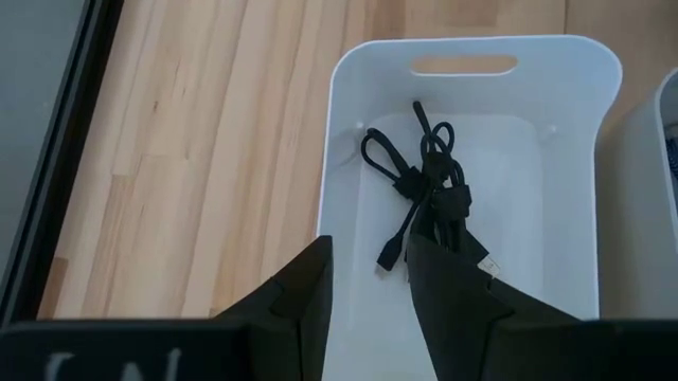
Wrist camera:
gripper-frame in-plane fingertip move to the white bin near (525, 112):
111 mm right; 29 mm up
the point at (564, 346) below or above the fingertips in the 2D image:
below
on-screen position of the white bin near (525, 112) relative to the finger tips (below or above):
above
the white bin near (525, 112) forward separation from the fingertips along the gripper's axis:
134 mm
